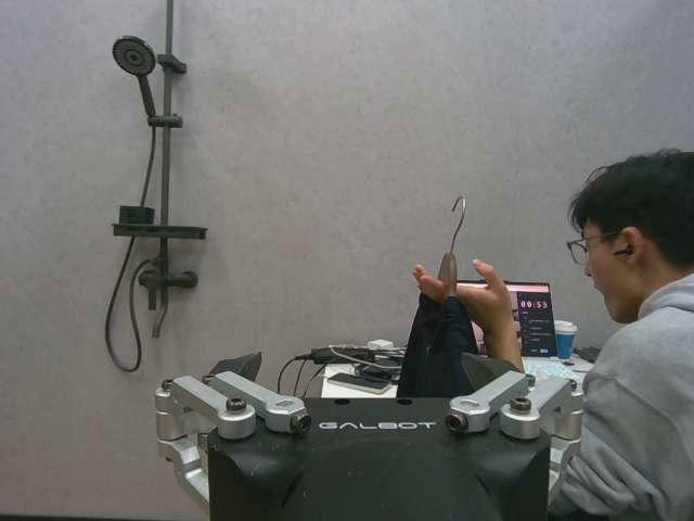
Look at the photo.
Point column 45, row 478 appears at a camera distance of 1538 millimeters.
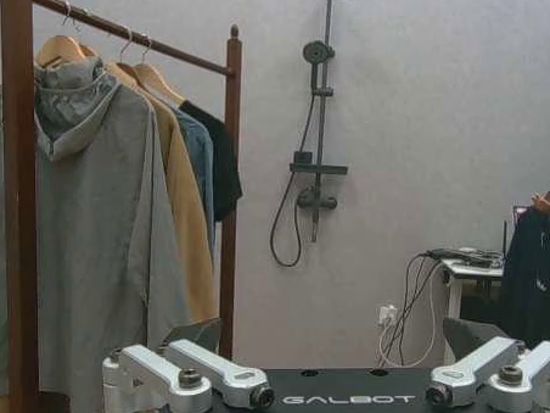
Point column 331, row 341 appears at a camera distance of 2452 millimeters.
